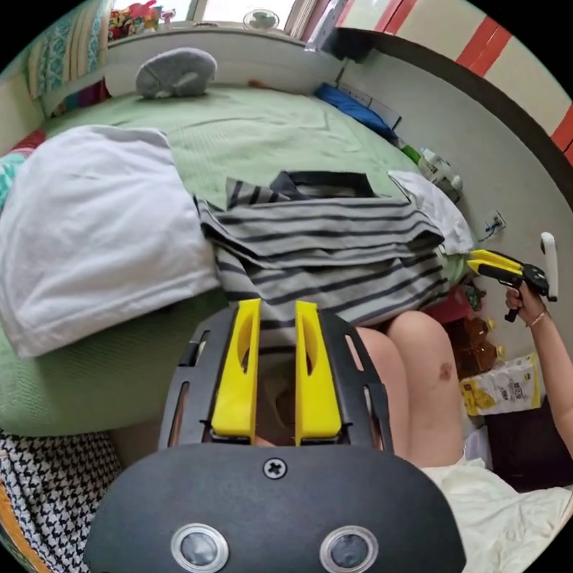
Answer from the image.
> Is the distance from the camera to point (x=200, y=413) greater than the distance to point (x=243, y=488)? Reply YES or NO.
YES.
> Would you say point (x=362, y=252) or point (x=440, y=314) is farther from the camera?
I think point (x=440, y=314).
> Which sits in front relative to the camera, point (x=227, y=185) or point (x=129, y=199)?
Point (x=129, y=199).
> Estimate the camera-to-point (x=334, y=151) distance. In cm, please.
Approximately 68.4 cm.
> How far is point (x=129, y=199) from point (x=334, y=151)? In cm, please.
approx 72.8 cm
